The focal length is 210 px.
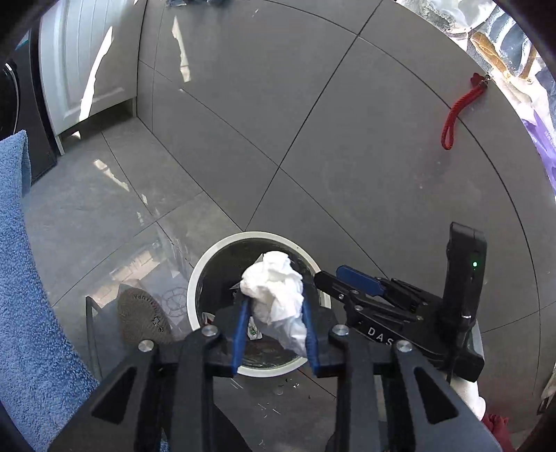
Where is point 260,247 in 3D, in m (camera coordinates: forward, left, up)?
(0.397, 0.028, -0.025)

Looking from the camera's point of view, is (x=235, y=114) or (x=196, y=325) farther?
(x=235, y=114)

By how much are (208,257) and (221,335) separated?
0.26m

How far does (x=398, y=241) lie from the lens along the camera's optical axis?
0.34m

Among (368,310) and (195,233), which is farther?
(195,233)

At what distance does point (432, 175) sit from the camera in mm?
234

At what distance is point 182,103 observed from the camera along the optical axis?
490 mm

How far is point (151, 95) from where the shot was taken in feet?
1.85

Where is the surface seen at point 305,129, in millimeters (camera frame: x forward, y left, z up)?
(331, -53, 178)

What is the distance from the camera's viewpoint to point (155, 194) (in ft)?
2.01

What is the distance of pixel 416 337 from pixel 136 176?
0.81 metres

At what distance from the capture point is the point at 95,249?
461 mm

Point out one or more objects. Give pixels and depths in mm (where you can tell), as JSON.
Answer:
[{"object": "blue towel", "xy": [24, 278]}, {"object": "grey tiled floor", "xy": [104, 215], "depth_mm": 512}, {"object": "crumpled white tissue", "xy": [274, 288], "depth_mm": 98}]

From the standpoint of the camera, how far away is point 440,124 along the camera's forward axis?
7.29 inches

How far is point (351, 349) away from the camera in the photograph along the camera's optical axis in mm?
63

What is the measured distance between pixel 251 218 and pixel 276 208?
12.0cm

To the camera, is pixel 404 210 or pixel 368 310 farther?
pixel 404 210

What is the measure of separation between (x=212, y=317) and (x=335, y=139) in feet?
1.26
